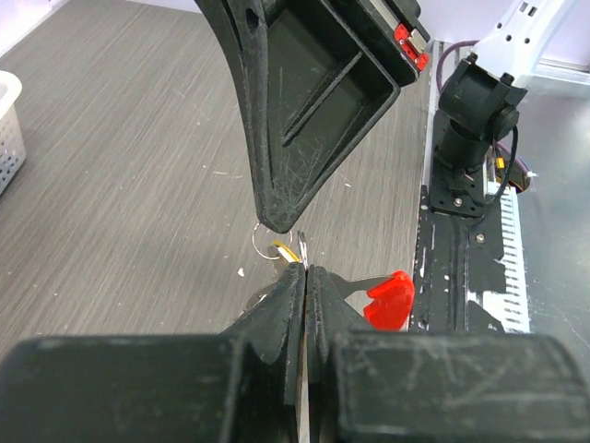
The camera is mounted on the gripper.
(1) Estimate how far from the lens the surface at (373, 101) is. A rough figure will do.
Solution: ~7 inches
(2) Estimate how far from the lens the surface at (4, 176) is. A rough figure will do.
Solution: ~20 inches
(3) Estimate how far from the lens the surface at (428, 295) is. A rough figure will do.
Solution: ~17 inches
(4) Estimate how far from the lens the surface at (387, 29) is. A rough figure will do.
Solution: ~6 inches
